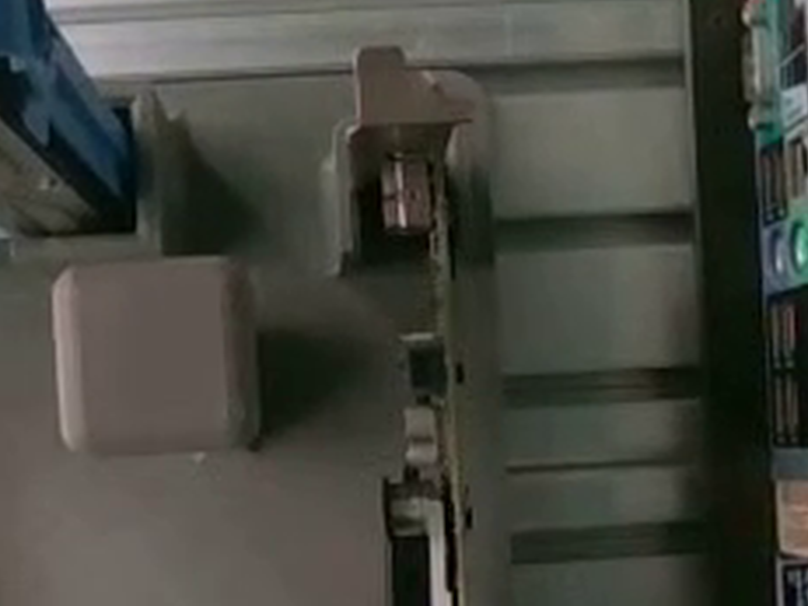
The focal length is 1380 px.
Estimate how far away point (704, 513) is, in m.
0.354
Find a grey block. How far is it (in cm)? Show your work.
Location: (152, 331)
Endpoints: (57, 357), (257, 357)
Span in pixels = 257 - 57 = 200 px
True span ~ 3.0 cm
Depth = focal length * true span / span in pixels = 1380 * 3.0 / 200 = 20.7 cm
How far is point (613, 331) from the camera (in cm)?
35.3
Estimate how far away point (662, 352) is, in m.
0.354
